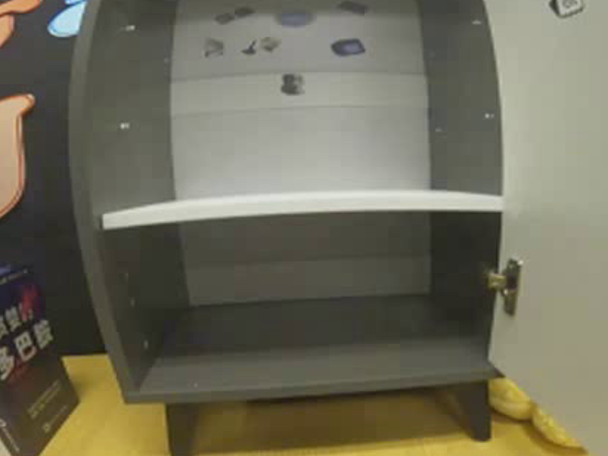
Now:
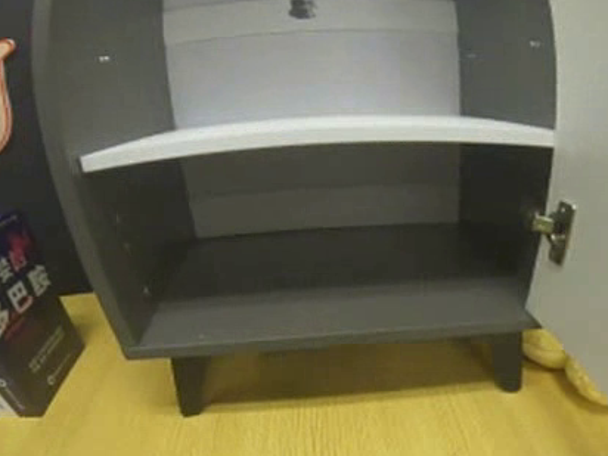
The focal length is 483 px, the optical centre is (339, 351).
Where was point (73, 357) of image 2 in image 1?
[68, 410]
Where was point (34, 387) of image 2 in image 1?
[31, 431]
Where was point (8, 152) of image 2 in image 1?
[17, 211]
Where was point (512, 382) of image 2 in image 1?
[483, 433]
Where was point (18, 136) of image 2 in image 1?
[28, 197]
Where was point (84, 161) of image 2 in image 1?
[104, 219]
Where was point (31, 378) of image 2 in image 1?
[29, 423]
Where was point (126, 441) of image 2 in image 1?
out of view
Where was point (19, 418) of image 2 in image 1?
out of view
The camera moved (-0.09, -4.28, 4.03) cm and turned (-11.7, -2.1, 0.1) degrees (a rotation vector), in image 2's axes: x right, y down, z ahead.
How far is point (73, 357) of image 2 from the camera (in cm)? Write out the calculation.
Same point in image 1: (68, 410)
Lens distortion: too large to triangulate
Estimated depth ≈ 60.0 cm
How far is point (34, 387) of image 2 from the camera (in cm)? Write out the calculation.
Same point in image 1: (31, 431)
Lens distortion: too large to triangulate
Estimated depth ≈ 51.2 cm
